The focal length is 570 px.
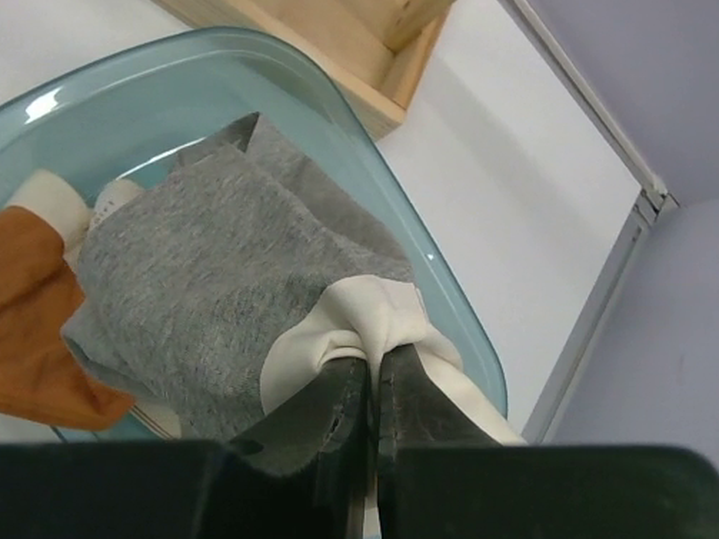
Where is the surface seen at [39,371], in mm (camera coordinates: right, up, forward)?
(-159, -50, 290)

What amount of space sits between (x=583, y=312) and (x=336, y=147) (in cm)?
36.6

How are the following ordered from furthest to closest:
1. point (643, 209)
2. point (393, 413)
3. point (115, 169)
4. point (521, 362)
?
1. point (643, 209)
2. point (521, 362)
3. point (115, 169)
4. point (393, 413)

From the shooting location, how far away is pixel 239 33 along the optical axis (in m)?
0.362

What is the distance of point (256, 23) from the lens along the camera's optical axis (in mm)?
415

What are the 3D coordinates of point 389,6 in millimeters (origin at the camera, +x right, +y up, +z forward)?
(29, 250, 532)

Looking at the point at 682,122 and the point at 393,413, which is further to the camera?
the point at 682,122

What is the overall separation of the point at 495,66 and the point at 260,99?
308mm

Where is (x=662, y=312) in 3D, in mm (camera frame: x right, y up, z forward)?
(340, -48, 609)

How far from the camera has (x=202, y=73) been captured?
0.368 m

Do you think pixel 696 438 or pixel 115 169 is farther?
pixel 696 438

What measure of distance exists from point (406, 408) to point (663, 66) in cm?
66.4

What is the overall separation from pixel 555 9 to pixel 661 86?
152 millimetres

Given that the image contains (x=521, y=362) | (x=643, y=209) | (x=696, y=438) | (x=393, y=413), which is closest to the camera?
(x=393, y=413)

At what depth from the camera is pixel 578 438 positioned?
570 mm

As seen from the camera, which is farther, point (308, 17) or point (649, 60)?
point (649, 60)

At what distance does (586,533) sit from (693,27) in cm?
67.9

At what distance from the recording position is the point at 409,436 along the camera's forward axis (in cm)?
7.7

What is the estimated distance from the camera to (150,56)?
1.111 feet

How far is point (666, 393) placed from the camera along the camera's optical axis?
528 mm

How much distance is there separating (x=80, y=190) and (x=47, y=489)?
0.380 meters

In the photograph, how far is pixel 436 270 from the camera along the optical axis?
1.341 ft

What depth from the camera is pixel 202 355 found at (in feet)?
0.464
